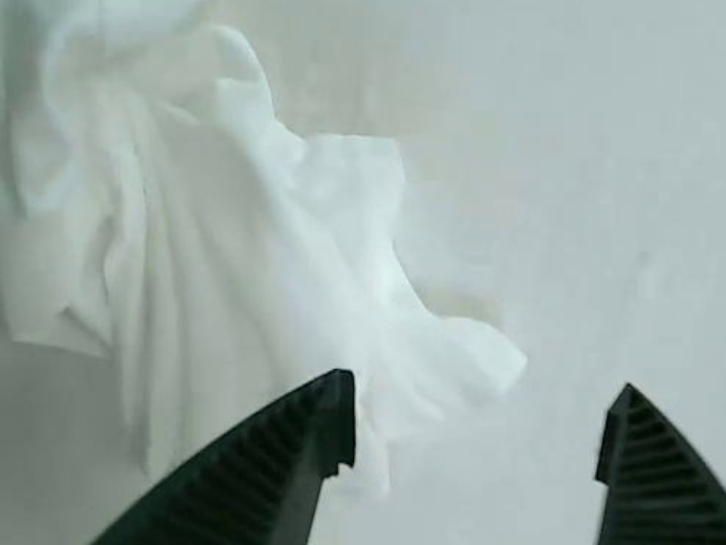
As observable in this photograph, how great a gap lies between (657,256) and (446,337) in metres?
0.078

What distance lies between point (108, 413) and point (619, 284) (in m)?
0.183

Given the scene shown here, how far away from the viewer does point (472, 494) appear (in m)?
0.232

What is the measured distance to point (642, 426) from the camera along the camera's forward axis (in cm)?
10.9

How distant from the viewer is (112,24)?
0.217m

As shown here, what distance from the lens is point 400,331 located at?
22.9cm

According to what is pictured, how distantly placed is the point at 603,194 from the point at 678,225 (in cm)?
2.8

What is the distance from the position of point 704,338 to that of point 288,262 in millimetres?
148

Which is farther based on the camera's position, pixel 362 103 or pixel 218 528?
pixel 362 103

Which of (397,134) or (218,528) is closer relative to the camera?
(218,528)

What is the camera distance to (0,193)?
0.226 meters

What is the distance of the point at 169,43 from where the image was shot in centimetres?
22.1

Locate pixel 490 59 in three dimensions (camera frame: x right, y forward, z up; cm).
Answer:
(4.3, 22.3, 7.1)

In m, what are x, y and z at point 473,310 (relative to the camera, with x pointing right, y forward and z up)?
(0.039, 0.228, -0.013)

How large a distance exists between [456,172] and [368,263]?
0.044 meters

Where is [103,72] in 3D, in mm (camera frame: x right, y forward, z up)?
(-83, 221, 64)

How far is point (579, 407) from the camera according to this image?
0.752ft

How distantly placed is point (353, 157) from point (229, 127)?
1.52 inches

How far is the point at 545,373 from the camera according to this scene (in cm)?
22.9

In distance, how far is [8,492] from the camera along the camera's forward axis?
9.26 inches
